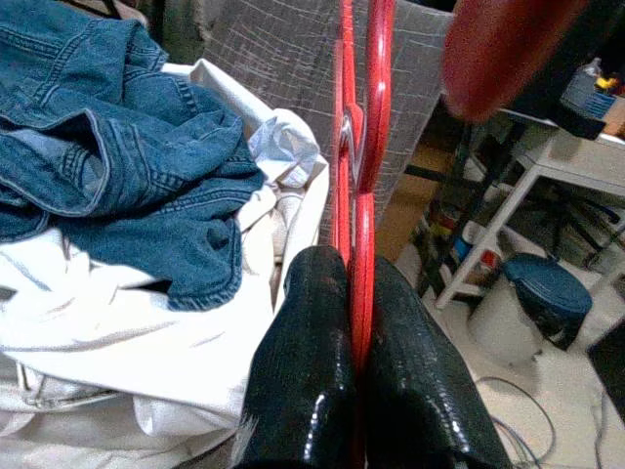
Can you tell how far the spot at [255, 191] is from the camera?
Roughly 32.6 centimeters
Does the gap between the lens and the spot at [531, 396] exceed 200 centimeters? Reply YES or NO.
NO
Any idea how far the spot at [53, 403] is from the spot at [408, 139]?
Roughly 41.7 centimeters
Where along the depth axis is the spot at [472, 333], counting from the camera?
Roughly 111.6 centimeters
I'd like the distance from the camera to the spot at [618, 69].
Roughly 91.5 centimeters
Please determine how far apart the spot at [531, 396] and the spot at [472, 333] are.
Roughly 20.4 centimeters
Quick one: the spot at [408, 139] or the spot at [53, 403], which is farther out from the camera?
The spot at [408, 139]
